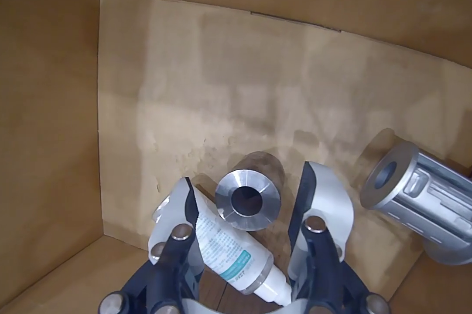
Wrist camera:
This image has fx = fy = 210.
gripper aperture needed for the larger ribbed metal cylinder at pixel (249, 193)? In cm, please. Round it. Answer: 4cm
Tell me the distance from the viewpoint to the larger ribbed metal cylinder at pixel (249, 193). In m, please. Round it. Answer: 0.13m
